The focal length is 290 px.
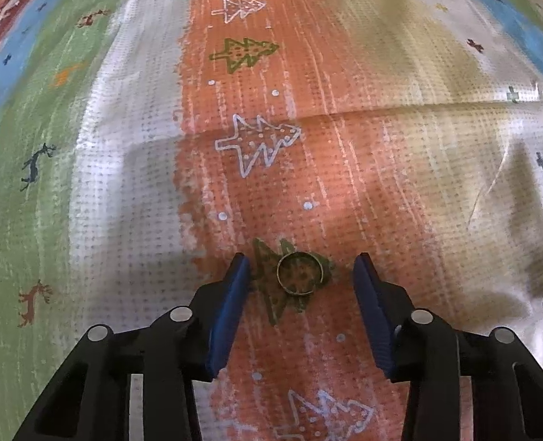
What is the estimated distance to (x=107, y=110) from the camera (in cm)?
14.8

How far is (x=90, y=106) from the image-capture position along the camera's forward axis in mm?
149

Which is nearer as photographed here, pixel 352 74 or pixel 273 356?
pixel 273 356

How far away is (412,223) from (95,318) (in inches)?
6.18

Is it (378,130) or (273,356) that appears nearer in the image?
(273,356)

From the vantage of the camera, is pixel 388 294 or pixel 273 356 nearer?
pixel 388 294

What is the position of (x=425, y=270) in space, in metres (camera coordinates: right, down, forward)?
(0.071, 0.025, 0.120)

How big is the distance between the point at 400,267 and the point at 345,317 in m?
0.03

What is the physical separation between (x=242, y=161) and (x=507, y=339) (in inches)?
5.14

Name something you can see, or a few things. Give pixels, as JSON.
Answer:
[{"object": "gold ring", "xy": [299, 273]}]

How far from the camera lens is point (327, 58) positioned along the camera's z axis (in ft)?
0.52

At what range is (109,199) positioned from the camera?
13.1cm

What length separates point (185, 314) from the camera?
0.08m

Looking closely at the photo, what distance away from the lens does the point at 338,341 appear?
11.3 centimetres

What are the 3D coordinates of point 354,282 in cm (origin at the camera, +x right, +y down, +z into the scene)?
(3.4, 2.6, 11.5)

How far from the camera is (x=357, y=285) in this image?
0.363 feet

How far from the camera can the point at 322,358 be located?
111 millimetres

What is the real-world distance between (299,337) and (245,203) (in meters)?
0.06
